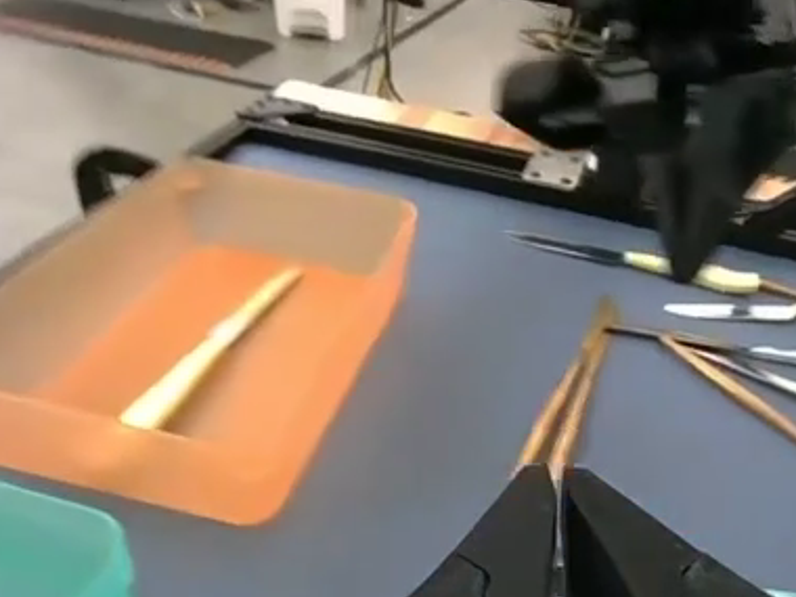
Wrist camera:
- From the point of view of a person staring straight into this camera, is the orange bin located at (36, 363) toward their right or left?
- Right.
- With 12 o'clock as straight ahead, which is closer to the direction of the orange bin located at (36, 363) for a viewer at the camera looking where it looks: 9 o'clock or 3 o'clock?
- 9 o'clock.
